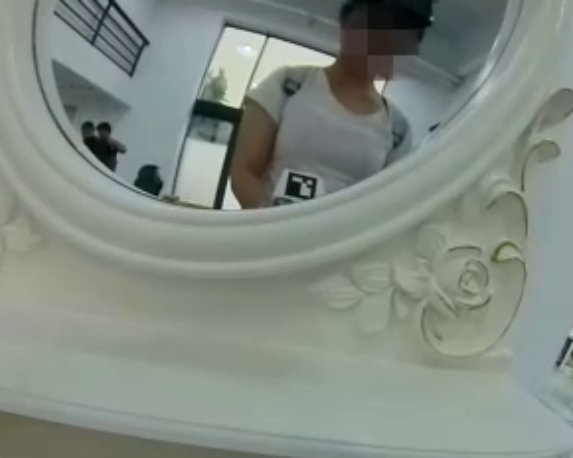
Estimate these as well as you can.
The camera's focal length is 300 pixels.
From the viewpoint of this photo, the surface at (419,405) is 17.6 cm away.
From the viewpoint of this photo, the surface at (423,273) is 24.4 cm away.
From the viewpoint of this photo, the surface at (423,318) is 24.0 cm away.
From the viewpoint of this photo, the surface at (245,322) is 24.8 cm away.
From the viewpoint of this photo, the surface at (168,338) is 23.9 cm away.
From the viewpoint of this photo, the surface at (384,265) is 24.6 cm away.
